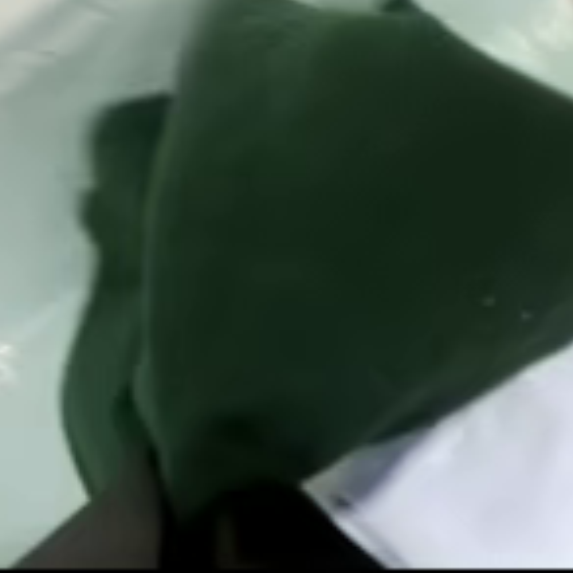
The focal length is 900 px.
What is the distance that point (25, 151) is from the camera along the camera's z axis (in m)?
0.452

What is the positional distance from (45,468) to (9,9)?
0.795ft

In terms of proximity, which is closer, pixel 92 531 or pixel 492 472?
pixel 92 531

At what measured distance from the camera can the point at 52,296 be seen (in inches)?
18.19

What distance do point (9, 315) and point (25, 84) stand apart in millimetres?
121

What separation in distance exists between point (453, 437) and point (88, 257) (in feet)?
0.675

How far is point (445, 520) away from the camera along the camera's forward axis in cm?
46.8

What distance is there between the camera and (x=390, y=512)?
46.8 cm

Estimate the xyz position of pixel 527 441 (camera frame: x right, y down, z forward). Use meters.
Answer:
(0.118, 0.076, 0.459)

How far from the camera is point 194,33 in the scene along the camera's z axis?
43.7cm

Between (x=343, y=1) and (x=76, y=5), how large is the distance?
0.132 metres

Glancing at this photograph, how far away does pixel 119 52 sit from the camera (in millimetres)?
443

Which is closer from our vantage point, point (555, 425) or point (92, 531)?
point (92, 531)

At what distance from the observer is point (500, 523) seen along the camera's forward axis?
0.467 meters

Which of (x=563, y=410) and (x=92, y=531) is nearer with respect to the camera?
(x=92, y=531)

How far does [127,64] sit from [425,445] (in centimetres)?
24.2

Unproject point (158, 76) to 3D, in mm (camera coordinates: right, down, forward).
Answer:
(-63, -104, 443)

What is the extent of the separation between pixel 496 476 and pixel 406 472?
0.044 metres

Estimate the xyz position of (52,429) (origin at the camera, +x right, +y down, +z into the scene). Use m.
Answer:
(-0.125, 0.077, 0.473)

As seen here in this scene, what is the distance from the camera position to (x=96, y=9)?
1.447 ft

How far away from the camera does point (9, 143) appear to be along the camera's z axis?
0.452m
